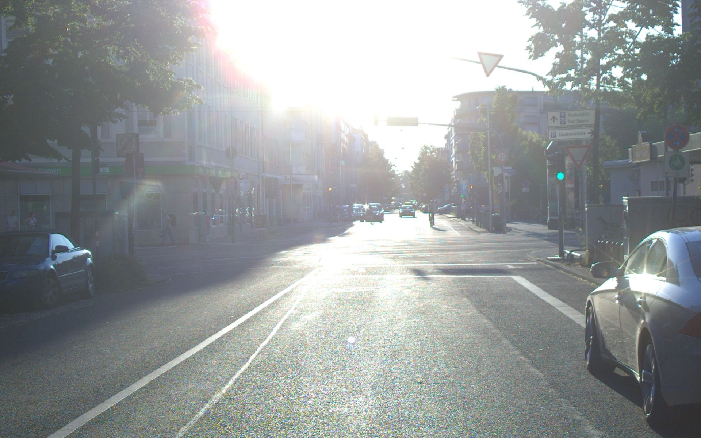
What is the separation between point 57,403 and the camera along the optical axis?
32.1 ft

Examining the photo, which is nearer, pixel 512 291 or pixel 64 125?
pixel 512 291

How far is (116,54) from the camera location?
2600cm

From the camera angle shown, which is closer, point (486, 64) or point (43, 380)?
point (43, 380)

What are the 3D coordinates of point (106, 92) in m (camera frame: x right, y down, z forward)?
(-5.26, -2.64, 27.24)

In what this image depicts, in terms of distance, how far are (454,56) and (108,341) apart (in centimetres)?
2359

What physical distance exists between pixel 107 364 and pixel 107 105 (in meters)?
16.0

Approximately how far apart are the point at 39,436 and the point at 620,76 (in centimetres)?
2474

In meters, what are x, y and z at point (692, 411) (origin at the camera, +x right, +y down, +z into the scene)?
(2.27, 1.29, 8.25)

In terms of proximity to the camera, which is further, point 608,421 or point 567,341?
point 567,341

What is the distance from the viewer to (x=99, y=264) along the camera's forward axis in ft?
77.7

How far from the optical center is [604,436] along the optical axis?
8.51 metres

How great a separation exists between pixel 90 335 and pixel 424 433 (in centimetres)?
839

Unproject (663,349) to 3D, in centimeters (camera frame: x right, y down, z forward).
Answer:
(213, 90, 843)

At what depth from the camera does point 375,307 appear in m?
19.1

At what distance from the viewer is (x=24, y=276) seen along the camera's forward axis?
20.5 m

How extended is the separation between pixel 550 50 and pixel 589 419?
24.0 meters

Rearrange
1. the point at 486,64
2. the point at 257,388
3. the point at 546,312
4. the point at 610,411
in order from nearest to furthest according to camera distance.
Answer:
the point at 610,411 → the point at 257,388 → the point at 546,312 → the point at 486,64

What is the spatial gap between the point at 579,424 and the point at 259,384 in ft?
9.77

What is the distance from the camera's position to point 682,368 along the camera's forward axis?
8.06 meters

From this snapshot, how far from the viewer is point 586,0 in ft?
106

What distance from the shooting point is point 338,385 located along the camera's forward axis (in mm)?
10690

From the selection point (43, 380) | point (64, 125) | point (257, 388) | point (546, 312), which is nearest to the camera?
point (257, 388)
